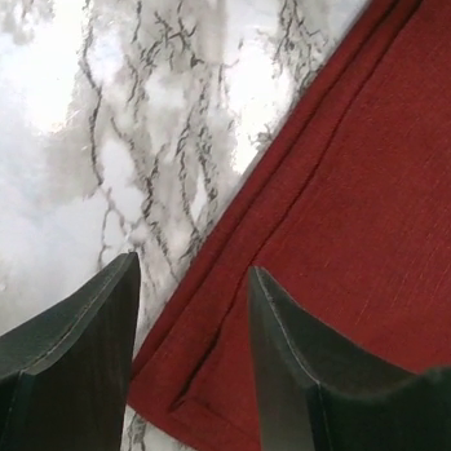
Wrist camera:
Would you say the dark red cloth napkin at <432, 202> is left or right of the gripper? Right
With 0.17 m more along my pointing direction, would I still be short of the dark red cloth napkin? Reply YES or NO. NO
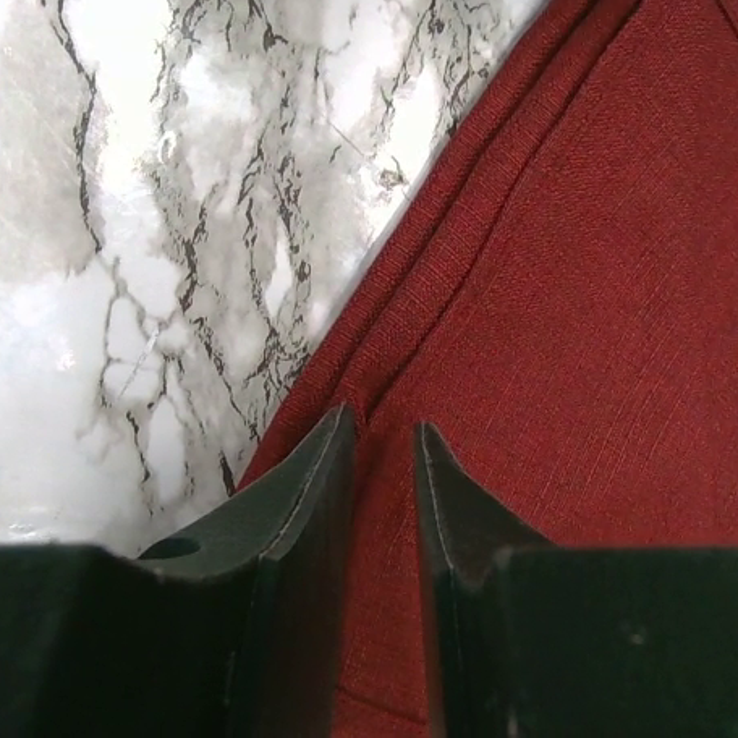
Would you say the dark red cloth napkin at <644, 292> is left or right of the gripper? Right
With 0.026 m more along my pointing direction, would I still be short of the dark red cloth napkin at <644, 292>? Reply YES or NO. YES
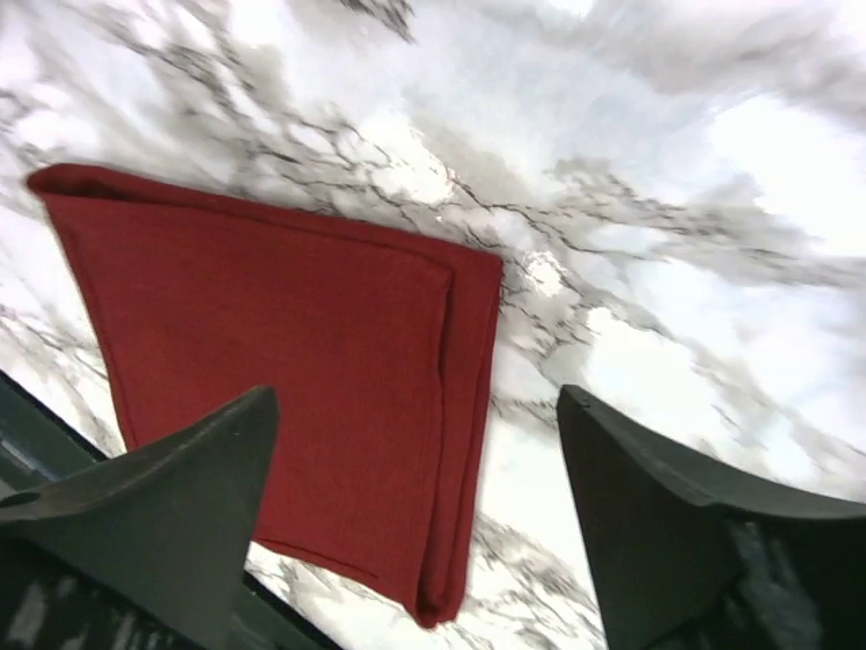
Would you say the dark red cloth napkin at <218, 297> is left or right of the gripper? Left
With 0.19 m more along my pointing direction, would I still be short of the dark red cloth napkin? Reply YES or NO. NO
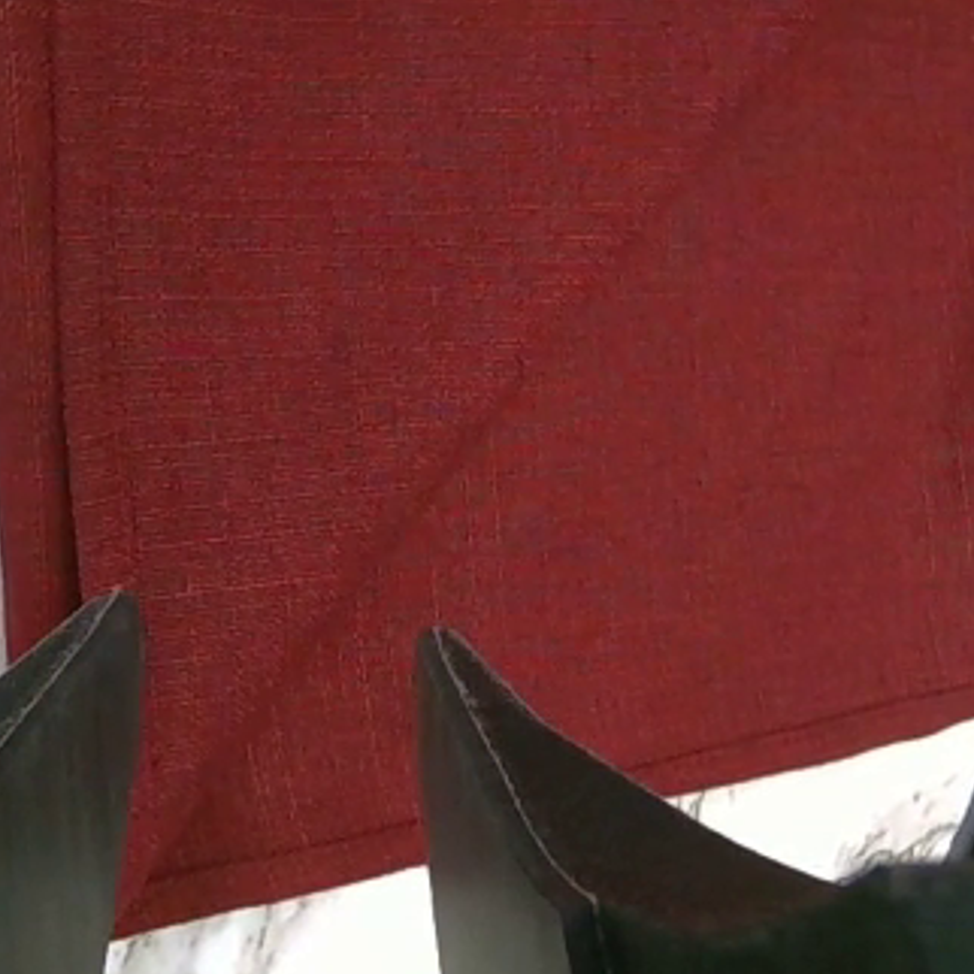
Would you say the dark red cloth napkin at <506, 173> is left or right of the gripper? Right
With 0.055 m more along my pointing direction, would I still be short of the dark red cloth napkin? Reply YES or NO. YES
